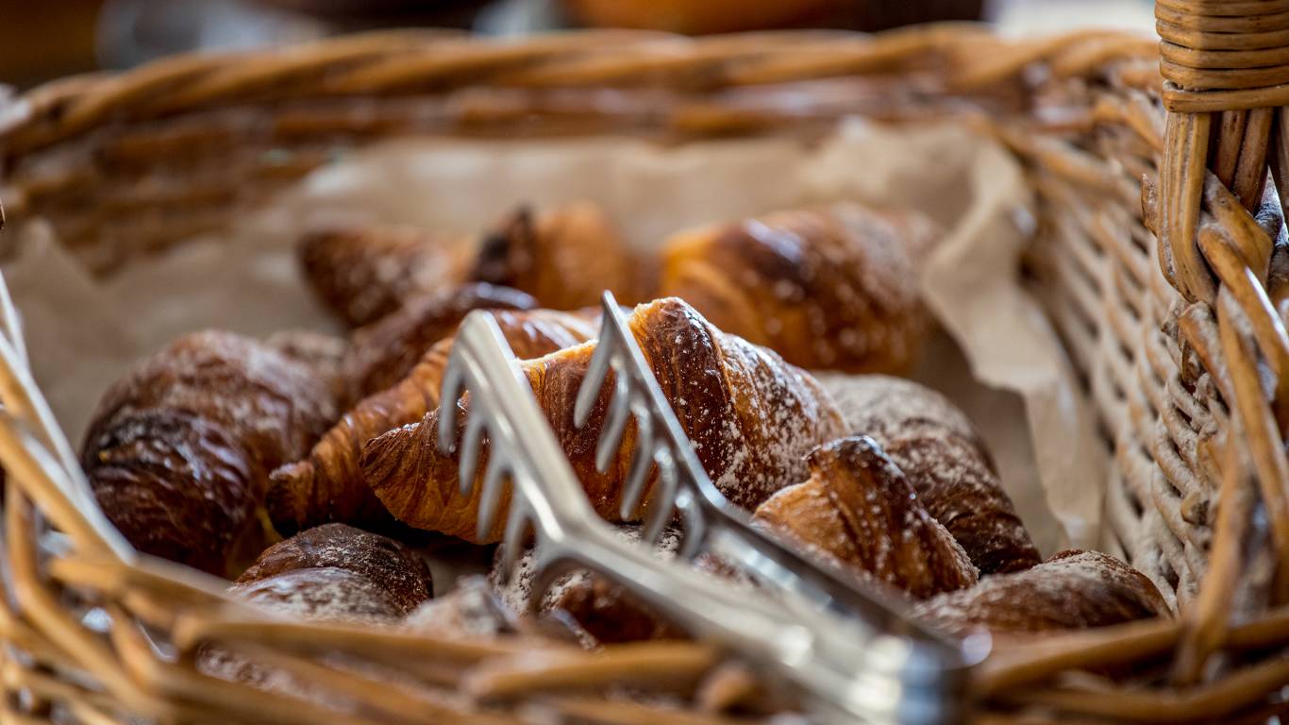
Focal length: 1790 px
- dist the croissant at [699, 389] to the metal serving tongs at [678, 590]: 147 millimetres.
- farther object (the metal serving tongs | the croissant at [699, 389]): The croissant.
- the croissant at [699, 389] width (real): 63 millimetres.
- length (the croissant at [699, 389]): 139 millimetres.
